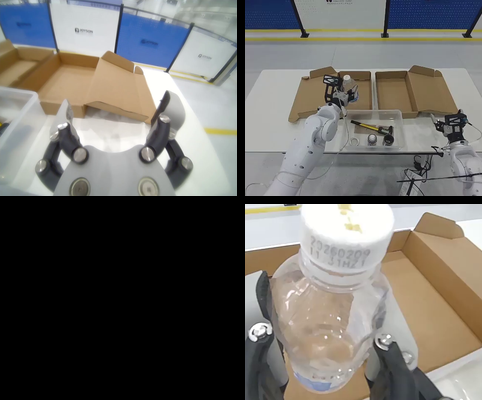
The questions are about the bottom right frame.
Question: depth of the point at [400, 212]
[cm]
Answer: Maybe 250.8 centimeters.

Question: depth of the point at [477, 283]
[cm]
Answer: Maybe 47.7 centimeters.

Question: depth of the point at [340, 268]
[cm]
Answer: Maybe 7.6 centimeters.

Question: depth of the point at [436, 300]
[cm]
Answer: Maybe 48.9 centimeters.

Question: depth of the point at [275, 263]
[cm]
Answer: Maybe 39.0 centimeters.

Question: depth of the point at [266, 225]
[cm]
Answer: Maybe 179.3 centimeters.

